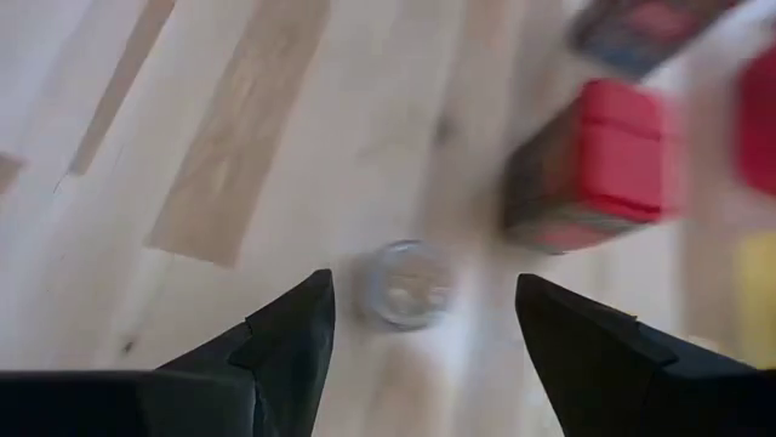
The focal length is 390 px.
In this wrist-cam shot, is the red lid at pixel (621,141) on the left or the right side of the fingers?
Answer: right
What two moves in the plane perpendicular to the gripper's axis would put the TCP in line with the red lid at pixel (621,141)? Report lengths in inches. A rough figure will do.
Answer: right: 4 in, then up: 1 in
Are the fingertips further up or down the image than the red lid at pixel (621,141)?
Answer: down
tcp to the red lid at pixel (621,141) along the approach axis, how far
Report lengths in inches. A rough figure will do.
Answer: 3 in
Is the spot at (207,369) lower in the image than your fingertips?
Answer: yes
